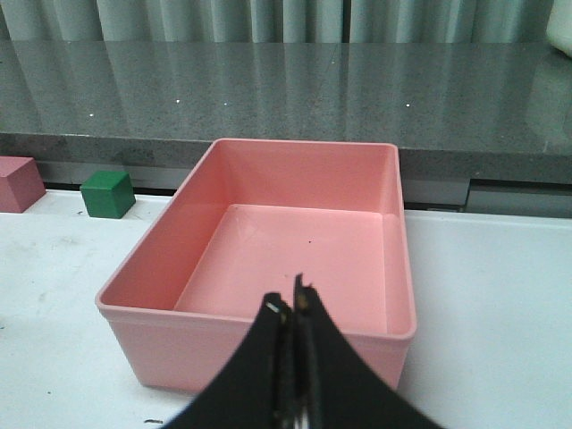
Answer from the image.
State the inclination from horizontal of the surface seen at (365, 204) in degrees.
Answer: 89
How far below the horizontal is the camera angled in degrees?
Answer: 33
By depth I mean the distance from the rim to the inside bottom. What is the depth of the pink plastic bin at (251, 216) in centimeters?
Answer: 9.8
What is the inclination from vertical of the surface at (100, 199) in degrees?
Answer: 1
